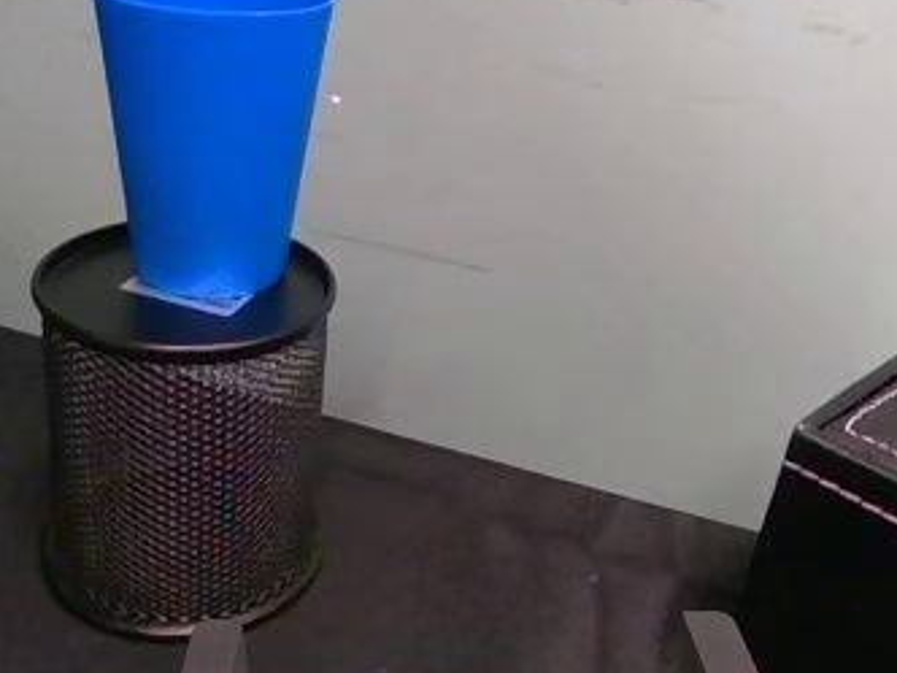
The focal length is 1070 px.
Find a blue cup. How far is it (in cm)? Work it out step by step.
Location: (214, 50)
Edge pixels: (114, 129), (306, 129)
Size in pixels = 306 - 114 = 192 px
True size ≈ 5.0 cm
Distance = focal length · true size / size in pixels = 1070 · 5.0 / 192 = 27.9 cm
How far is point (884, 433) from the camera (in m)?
0.26
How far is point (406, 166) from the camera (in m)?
0.65
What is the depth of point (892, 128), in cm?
54.3
